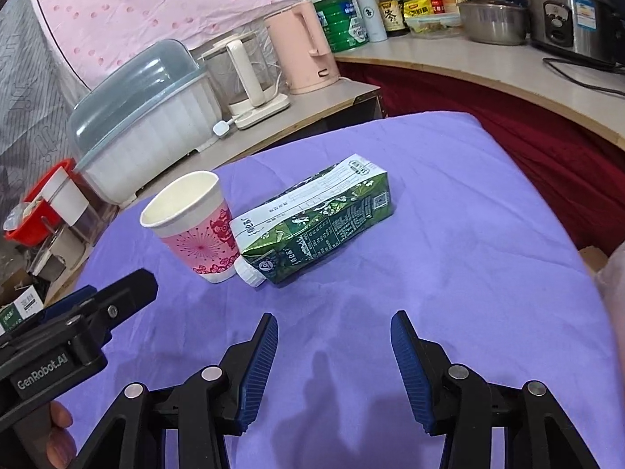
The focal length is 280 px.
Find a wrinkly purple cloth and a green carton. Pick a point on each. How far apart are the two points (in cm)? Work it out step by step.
Wrinkly purple cloth: at (488, 264), depth ≈ 17.2 cm
Green carton: at (319, 219), depth ≈ 18.9 cm
Gap in the image plane ≈ 12.2 cm
Depth gap = 18.9 − 17.2 = 1.7 cm
Distance = √(gap in the image plane² + depth gap²) = √(12.2² + 1.7²) = 12.3 cm
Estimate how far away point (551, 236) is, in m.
0.167
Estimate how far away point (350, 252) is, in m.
0.212
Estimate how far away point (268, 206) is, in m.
0.203
